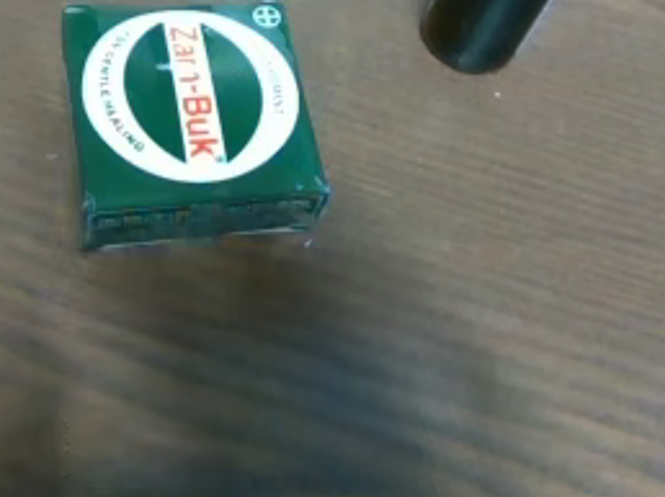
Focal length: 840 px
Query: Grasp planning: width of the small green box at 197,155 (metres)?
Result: around 0.059 metres
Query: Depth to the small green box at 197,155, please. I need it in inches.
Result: around 8.1 inches
